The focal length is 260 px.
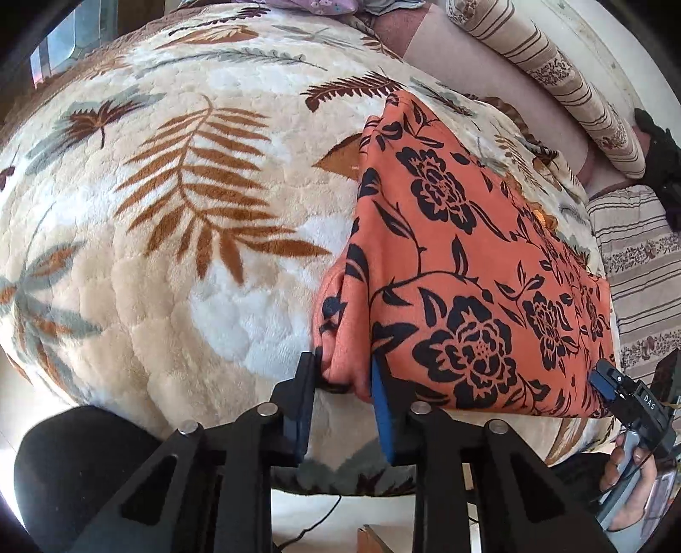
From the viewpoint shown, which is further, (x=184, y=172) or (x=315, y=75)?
(x=315, y=75)

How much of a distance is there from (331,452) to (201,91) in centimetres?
30.2

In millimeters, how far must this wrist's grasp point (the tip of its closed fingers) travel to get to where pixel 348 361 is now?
25

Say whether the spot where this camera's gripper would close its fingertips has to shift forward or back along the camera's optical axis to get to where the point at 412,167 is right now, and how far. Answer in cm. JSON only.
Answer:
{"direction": "forward", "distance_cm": 3.8}

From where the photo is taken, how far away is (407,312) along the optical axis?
0.129 meters

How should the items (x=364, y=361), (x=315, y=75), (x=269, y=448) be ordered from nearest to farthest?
(x=269, y=448), (x=364, y=361), (x=315, y=75)

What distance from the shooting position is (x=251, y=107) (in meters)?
0.175

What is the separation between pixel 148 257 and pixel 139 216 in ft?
0.090

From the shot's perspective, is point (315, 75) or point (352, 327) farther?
point (315, 75)

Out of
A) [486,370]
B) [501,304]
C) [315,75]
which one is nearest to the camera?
[486,370]

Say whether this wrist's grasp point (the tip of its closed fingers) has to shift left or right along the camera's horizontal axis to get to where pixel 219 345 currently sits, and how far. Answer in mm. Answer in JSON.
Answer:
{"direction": "left", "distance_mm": 56}

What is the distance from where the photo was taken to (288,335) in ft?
0.410

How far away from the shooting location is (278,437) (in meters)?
0.068

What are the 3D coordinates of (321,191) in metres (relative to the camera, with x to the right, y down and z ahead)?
(-0.012, -0.067, 0.165)

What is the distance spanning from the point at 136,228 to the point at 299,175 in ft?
0.358

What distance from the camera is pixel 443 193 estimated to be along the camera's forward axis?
0.572 ft

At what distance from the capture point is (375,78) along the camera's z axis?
0.277 meters

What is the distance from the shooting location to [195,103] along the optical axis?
15.5 centimetres

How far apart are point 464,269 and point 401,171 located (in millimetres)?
78

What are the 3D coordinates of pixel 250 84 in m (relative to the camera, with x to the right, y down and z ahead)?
(-0.090, -0.209, 0.189)

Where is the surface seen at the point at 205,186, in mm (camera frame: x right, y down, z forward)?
(-80, -63, 132)

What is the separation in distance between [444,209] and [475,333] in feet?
0.288

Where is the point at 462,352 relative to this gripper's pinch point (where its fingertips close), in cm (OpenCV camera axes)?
(6.9, -0.1, 0.2)

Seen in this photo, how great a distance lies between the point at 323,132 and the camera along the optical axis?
194 millimetres

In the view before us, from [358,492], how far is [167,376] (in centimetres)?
12.4

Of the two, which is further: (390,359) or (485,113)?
(485,113)

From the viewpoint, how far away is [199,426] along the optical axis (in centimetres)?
6.3
